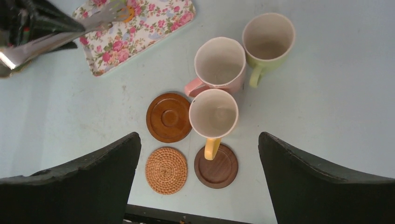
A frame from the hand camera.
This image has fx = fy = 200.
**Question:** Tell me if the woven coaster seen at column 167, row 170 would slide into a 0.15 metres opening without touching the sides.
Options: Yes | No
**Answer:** Yes

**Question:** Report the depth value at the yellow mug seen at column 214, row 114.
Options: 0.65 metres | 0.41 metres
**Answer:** 0.41 metres

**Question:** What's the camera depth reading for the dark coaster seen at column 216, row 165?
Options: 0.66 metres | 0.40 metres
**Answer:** 0.40 metres

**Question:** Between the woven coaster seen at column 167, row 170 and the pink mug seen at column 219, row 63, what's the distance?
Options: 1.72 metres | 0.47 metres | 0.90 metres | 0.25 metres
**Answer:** 0.25 metres

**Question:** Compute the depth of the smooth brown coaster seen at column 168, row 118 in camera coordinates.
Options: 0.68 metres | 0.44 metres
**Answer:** 0.44 metres

